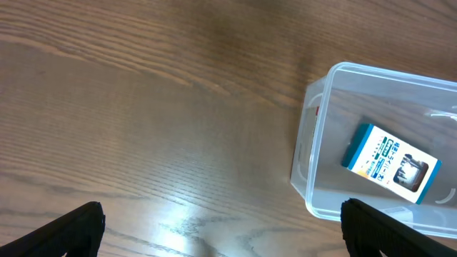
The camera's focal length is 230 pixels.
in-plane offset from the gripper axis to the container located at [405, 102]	0.288 m right; 0.056 m down.
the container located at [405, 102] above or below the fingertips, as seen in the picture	Above.
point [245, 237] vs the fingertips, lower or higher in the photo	Lower.
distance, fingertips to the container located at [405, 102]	0.411 m.
